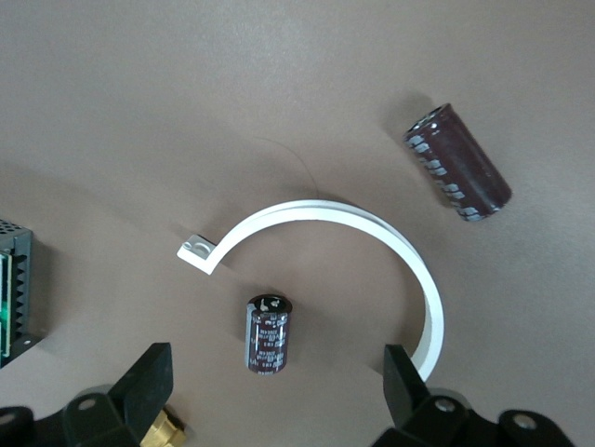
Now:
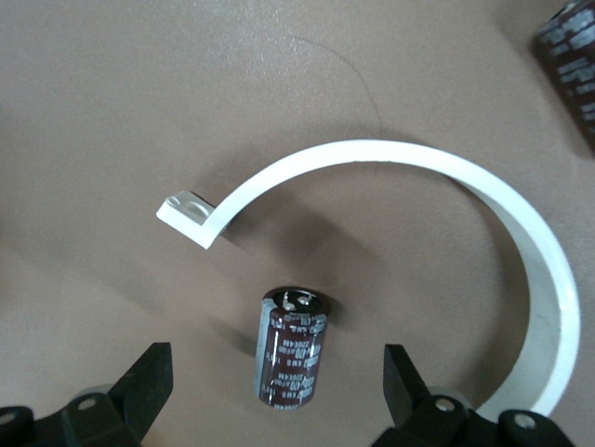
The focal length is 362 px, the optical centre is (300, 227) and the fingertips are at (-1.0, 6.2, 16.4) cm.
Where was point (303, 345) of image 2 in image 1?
[273, 333]
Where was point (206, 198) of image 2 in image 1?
[208, 238]
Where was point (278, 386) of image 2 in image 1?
[259, 360]
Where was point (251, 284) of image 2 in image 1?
[240, 293]
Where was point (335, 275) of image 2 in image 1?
[295, 285]
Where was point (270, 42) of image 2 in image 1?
[242, 140]
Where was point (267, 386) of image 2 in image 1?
[253, 360]
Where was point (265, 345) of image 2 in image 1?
[250, 333]
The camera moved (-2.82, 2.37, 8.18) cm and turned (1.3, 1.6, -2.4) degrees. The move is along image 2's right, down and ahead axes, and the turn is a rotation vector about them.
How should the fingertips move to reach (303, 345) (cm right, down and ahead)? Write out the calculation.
Match in image 1: (273, 333)
Lens distortion: small
Without the rotation = (273, 333) rotated by (-1.3, -1.6, 2.4) degrees = (258, 341)
Disparity in x = 258 - 303 = -45 px
Pixels from centre = 258 - 300 = -42 px
Depth = (focal length * move right - pixels from centre * move ahead) / disparity = (362 * (-2.82) - (-42) * 8.18) / (-45) = (-1020.84 - (-343.56)) / (-45) = -677.28 / (-45) = 15.1 cm
Right of the camera = (x - centre x) * depth / focal length = (303 - 300) * 15.1 / 362 = 0.1 cm
Down from the camera = (y - centre y) * depth / focal length = (345 - 227) * 15.1 / 362 = 4.9 cm
From the fingertips = (right, down, depth) - fingertips = (0.1, 4.9, 15.1) - (-1.0, 6.2, 16.4) = (1.1, -1.3, -1.3) cm
Between the fingers? maybe
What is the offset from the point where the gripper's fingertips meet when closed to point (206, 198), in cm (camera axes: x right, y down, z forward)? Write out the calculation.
Match in image 1: (208, 238)
Lens distortion: small
Without the rotation = (208, 238) rotated by (-1.3, -1.6, 2.4) degrees = (197, 242)
Disparity in y = 242 - 198 = 44 px
Pixels from centre = 242 - 227 = 15 px
Depth = (focal length * move down - pixels from centre * move ahead) / disparity = (362 * 2.37 - 15 * 8.18) / 44 = (857.94 - 122.7) / 44 = 735.24 / 44 = 16.7 cm
Right of the camera = (x - centre x) * depth / focal length = (206 - 300) * 16.7 / 362 = -4.3 cm
Down from the camera = (y - centre y) * depth / focal length = (198 - 227) * 16.7 / 362 = -1.3 cm
From the fingertips = (right, down, depth) - fingertips = (-4.3, -1.3, 16.7) - (-1.0, 6.2, 16.4) = (-3.3, -7.5, 0.3) cm
Between the fingers? no
